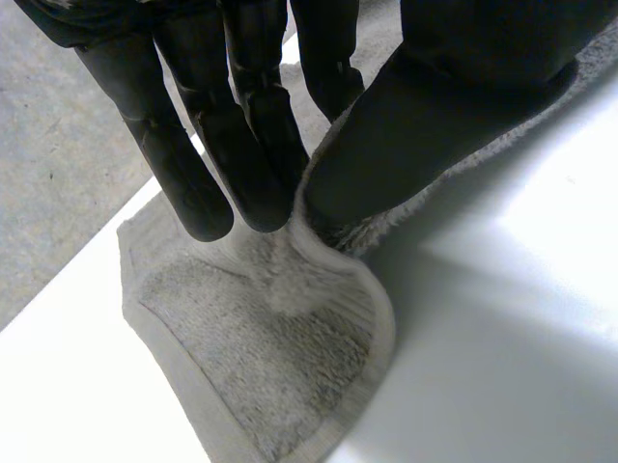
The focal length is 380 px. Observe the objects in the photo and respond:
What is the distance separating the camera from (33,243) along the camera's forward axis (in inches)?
21.55

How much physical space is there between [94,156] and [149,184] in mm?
86

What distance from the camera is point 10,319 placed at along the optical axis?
0.549 metres

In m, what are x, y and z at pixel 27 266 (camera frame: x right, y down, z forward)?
(-0.413, 0.047, 0.549)

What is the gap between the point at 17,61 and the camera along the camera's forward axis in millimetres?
501

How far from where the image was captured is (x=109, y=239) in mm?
551

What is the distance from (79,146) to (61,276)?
0.193 metres

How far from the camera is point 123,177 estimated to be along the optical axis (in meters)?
0.595

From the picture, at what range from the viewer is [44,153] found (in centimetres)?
53.5

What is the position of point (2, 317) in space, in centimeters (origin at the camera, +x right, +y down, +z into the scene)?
(-44.5, 12.1, 54.4)

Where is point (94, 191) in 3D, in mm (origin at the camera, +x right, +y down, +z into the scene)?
(-331, -66, 577)

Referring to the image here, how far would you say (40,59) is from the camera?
513 mm

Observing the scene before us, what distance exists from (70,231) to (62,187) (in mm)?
66

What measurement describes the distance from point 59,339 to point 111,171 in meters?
0.264

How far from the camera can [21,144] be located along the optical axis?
51.9 cm

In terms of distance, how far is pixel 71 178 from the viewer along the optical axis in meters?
0.558

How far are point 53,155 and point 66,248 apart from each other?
138mm
